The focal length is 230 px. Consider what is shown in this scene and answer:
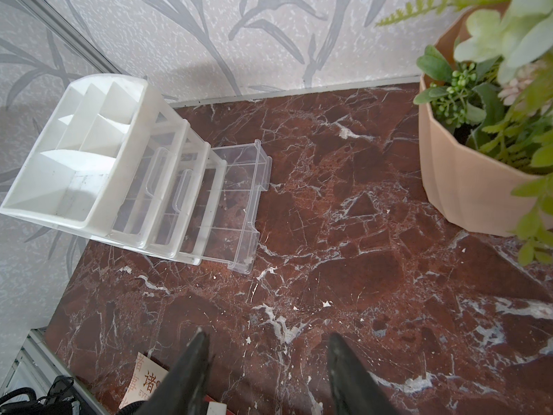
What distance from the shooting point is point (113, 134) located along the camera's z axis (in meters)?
0.36

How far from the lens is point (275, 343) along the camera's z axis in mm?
370

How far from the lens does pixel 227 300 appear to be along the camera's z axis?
1.401 feet

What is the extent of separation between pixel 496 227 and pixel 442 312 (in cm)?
11.5

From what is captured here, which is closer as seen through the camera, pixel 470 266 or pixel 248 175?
pixel 470 266

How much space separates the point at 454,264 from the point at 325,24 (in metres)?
0.43

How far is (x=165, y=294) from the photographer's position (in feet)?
1.59

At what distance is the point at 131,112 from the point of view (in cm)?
38.3

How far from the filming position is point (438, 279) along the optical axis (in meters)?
0.32

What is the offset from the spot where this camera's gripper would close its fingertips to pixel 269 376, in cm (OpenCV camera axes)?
(-0.8, 19.1, 26.2)

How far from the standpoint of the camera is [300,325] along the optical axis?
366mm

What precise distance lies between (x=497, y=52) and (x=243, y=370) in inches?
17.34

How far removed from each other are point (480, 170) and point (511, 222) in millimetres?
101

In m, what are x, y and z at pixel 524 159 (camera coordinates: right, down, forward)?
(0.193, -0.035, 0.192)

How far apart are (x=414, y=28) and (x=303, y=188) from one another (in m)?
0.31

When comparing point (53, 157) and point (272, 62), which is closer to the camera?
point (53, 157)

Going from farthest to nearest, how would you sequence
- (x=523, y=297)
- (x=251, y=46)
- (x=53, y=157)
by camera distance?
(x=251, y=46), (x=53, y=157), (x=523, y=297)

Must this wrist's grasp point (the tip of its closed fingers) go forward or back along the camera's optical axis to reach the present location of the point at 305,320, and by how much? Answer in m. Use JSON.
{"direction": "forward", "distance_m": 0.271}

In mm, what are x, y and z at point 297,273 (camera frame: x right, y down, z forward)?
(33, 104, 397)

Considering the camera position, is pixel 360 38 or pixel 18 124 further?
pixel 18 124

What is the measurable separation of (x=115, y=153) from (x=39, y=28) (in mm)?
525

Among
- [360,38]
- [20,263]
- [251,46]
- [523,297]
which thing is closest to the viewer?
[523,297]

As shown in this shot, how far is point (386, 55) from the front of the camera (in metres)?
0.45

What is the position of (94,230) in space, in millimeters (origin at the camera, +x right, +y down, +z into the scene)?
(-242, 28, 296)

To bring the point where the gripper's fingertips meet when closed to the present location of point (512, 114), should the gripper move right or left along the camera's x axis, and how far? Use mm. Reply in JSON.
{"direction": "right", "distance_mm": 171}

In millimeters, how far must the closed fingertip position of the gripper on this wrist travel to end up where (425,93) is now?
239

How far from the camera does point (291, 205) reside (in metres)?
0.45
